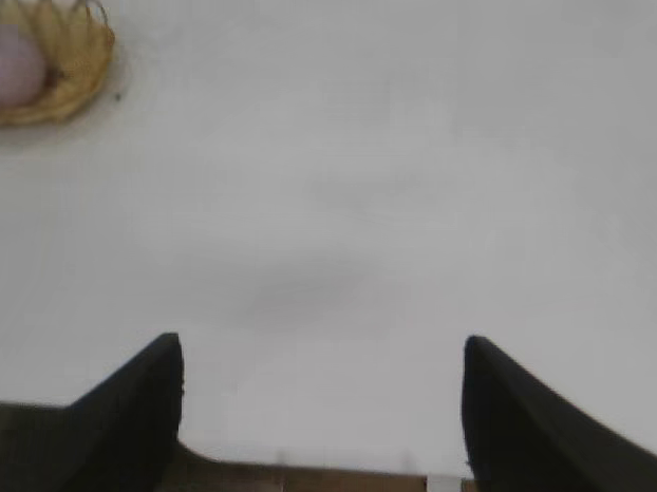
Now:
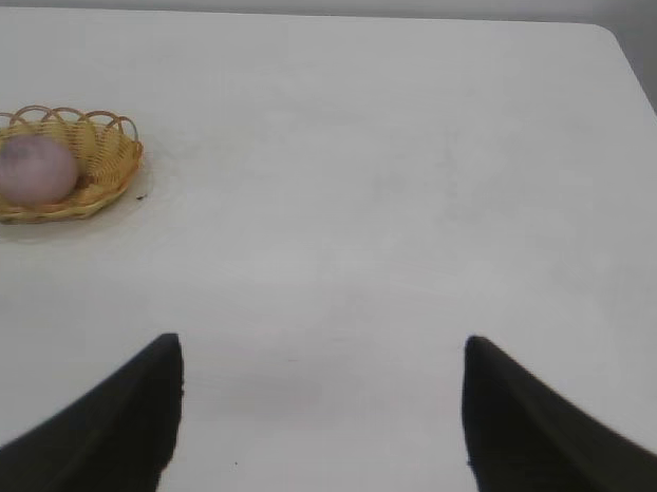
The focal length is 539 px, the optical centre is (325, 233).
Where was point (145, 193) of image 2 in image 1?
[122, 91]
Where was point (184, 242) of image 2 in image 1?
[170, 148]
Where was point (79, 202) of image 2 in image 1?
[50, 104]
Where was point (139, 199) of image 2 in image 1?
[117, 97]
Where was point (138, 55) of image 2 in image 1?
out of view
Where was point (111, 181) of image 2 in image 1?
[83, 77]
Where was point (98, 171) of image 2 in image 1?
[68, 65]
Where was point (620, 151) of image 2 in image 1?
out of view
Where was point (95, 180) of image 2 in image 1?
[66, 75]
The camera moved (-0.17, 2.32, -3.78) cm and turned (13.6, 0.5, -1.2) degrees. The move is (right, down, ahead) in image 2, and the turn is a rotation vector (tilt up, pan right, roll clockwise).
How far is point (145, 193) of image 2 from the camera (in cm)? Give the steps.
Match in image 1: (122, 91)
Lens distortion: small
Corrected for the turn = (122, 91) rotated by (-13.6, -0.5, 1.2) degrees = (125, 218)
Shift in y = 218 − 193 = 25 px
Pixels from centre = 218 − 233 = -15 px
Depth = (focal length × move down − pixels from centre × move ahead) ÷ shift = (539 × 2.32 − (-15) × (-3.78)) ÷ 25 = (1250.48 − 56.7) ÷ 25 = 1193.78 ÷ 25 = 47.8 cm
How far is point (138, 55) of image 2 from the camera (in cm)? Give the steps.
Match in image 1: out of view, so can't triangulate
Estimated depth ≈ 61.0 cm
